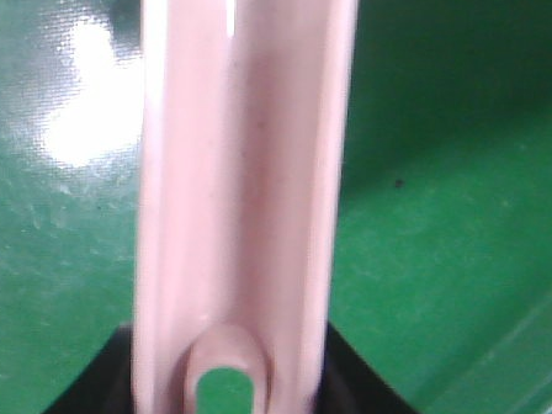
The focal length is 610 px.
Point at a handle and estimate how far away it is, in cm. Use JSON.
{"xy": [250, 20], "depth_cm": 11.3}
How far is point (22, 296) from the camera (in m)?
0.203
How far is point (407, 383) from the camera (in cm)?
20.9
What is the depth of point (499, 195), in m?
0.173
